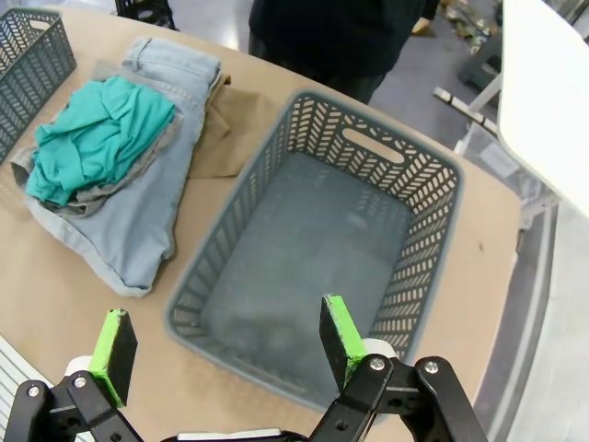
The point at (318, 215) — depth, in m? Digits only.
0.433

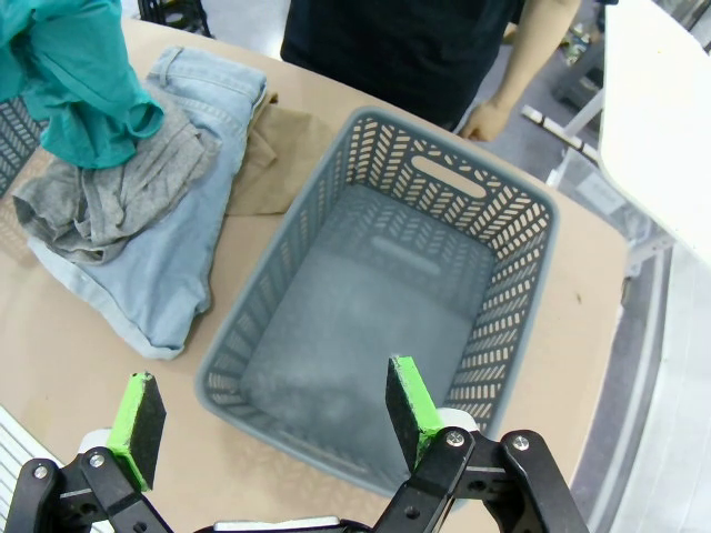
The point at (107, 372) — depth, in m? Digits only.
0.367

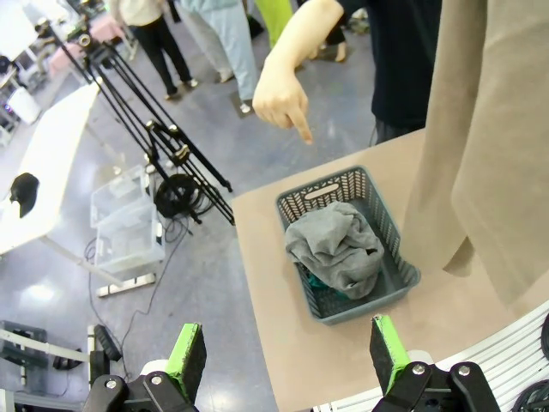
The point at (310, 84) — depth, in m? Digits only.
2.148

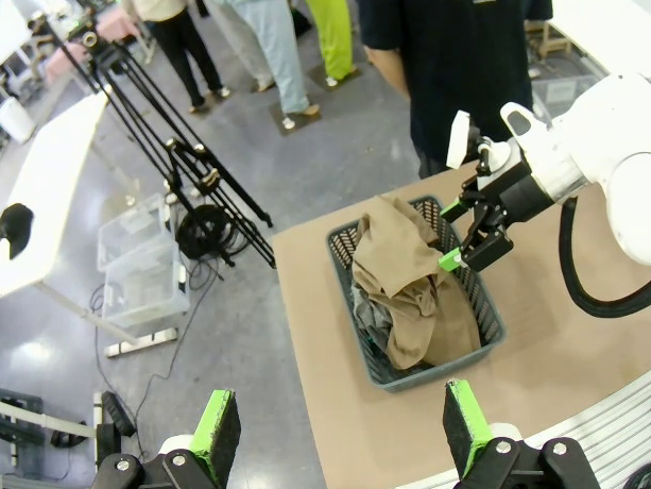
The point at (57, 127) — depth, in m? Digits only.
1.510

